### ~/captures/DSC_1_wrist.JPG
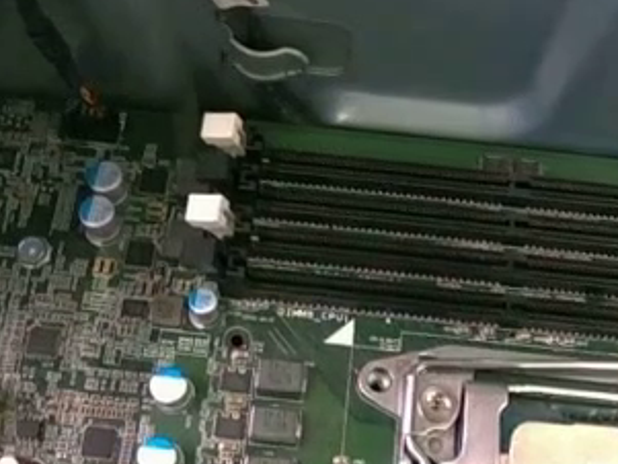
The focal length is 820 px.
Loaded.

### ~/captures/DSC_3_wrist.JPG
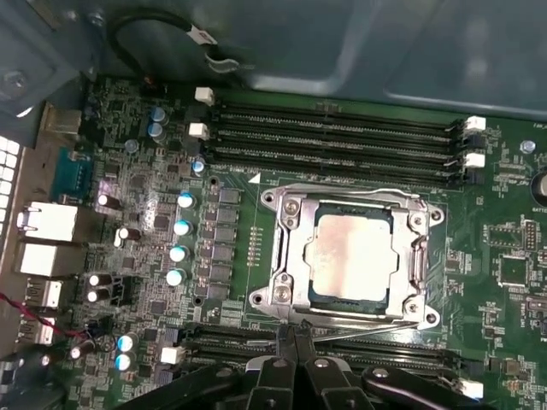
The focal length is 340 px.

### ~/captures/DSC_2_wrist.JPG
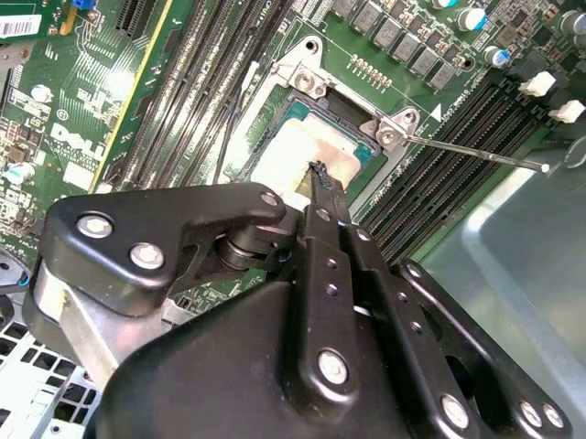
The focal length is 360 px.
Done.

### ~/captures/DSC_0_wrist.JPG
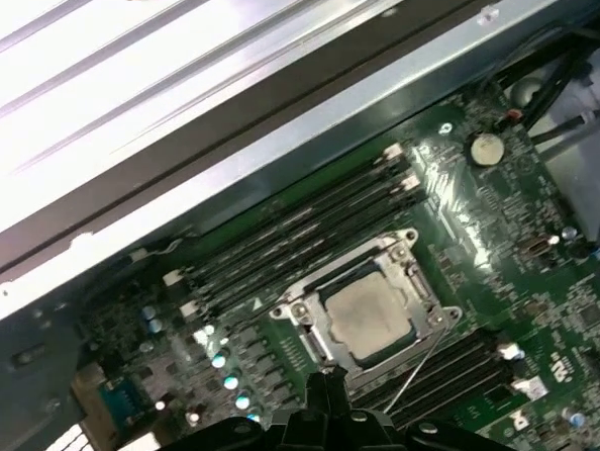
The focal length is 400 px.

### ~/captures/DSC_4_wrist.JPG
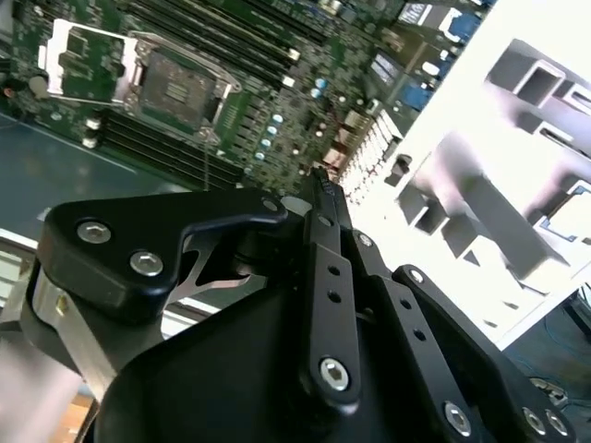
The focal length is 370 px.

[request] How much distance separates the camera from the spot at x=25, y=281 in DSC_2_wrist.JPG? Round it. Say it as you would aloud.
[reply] Twenty centimetres.
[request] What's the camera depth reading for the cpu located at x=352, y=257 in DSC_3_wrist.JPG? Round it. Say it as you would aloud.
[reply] Eighteen centimetres.
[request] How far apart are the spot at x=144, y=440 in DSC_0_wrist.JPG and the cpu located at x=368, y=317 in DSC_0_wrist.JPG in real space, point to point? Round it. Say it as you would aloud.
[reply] Fourteen centimetres.
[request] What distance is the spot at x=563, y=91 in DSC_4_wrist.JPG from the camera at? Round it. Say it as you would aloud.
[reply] Thirty-one centimetres.
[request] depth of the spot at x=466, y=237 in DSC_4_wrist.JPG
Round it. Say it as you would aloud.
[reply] Thirty-nine centimetres.
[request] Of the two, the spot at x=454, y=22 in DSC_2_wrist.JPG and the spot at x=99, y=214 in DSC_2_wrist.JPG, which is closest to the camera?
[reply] The spot at x=99, y=214 in DSC_2_wrist.JPG.
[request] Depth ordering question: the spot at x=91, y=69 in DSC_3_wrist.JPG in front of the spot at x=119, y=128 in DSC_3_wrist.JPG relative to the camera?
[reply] Yes.
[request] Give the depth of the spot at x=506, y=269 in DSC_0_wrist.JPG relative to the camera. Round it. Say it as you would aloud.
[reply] Twenty-five centimetres.
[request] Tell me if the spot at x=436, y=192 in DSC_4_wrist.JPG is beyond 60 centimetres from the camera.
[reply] No.
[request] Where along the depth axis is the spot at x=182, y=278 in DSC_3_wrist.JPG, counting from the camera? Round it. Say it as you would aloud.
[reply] Eighteen centimetres.
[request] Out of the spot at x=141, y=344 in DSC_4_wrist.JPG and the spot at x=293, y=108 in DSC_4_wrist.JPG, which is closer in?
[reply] The spot at x=141, y=344 in DSC_4_wrist.JPG.
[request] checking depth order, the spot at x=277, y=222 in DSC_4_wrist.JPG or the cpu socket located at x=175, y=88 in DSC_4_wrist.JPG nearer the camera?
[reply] The spot at x=277, y=222 in DSC_4_wrist.JPG.
